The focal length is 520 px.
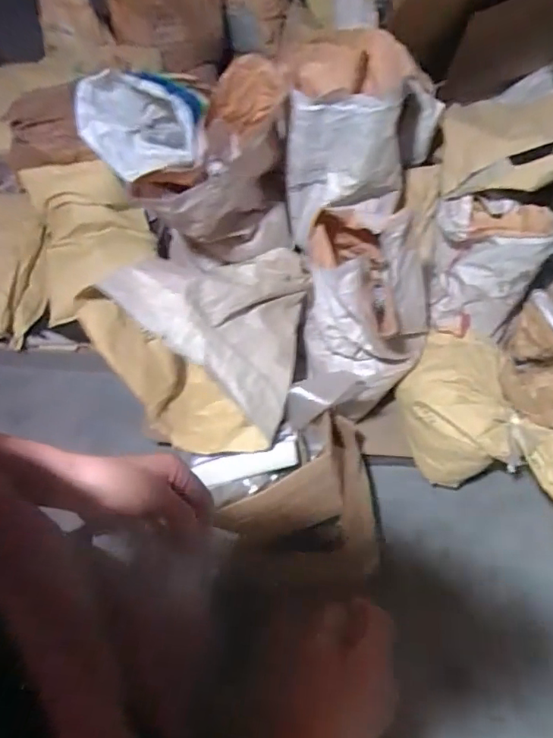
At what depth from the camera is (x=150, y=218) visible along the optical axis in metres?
1.731

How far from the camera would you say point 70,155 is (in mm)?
1642

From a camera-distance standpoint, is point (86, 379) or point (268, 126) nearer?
point (268, 126)

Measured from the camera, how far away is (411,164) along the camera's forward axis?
1451 mm

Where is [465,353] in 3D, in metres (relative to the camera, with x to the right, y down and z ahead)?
(0.450, -0.038, 1.236)

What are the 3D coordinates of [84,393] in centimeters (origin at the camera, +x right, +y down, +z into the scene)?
(-62.9, 7.9, 173.8)

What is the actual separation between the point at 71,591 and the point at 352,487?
2.913 ft

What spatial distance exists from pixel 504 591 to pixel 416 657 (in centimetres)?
27.9

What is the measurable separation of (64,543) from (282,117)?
104.8 cm

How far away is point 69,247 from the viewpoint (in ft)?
5.565

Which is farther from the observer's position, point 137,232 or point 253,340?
point 137,232

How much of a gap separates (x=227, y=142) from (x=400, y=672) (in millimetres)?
1320

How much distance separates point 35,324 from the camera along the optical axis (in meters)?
1.584

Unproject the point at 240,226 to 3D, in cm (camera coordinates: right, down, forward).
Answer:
(-8.9, -35.1, 128.6)

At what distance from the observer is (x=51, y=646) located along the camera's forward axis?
376mm

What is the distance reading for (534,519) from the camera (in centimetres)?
136.2

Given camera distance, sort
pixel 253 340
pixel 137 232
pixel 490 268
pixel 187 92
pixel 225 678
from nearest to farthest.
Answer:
pixel 225 678 < pixel 253 340 < pixel 490 268 < pixel 187 92 < pixel 137 232

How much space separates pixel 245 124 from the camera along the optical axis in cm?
119.7

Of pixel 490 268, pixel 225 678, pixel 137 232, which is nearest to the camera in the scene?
pixel 225 678

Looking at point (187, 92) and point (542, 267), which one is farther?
point (187, 92)

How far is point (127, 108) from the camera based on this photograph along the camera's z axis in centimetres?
148.8

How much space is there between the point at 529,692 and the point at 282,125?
4.716ft

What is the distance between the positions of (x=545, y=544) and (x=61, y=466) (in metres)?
1.298
